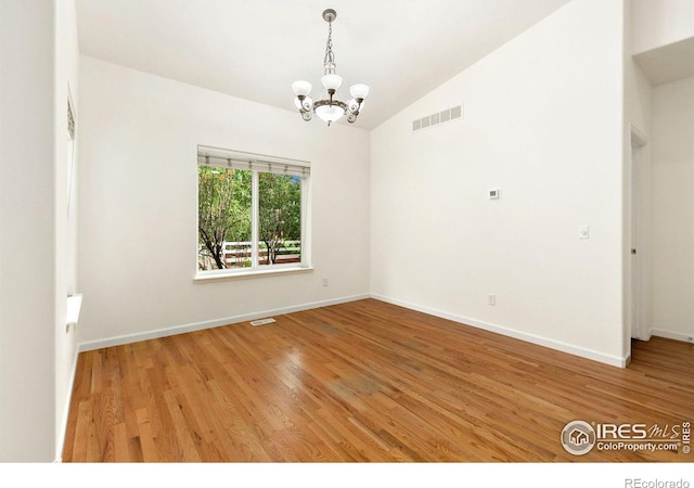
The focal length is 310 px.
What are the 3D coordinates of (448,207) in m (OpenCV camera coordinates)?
(1.37, -0.49, 4.23)

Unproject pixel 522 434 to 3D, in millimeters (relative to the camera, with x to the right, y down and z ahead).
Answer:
(1049, 1140, 1882)

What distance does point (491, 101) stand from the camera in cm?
370

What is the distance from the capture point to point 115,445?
1789 mm

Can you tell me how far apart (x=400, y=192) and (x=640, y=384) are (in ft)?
11.3

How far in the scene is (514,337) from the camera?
3.53 metres

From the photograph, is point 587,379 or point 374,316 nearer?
point 587,379

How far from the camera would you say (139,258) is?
11.2ft

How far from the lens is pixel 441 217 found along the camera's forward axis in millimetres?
4316

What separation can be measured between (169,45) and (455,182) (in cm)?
352

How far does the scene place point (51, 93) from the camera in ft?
4.62

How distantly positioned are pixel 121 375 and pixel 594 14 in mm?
5262

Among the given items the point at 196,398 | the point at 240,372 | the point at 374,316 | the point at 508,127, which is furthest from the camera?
the point at 374,316

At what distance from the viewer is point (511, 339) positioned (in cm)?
347

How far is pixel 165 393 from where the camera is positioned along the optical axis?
237 cm

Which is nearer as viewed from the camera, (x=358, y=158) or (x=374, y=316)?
(x=374, y=316)

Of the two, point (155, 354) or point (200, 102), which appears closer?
point (155, 354)

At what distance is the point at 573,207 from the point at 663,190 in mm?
1380

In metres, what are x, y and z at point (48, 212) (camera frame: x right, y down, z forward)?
(-1.33, -0.14, 1.40)

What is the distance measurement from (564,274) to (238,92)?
13.9 feet

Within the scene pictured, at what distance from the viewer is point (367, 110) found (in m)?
4.70

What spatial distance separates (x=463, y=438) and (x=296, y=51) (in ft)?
12.2

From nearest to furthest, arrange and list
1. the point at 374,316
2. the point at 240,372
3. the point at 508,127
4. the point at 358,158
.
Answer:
the point at 240,372
the point at 508,127
the point at 374,316
the point at 358,158
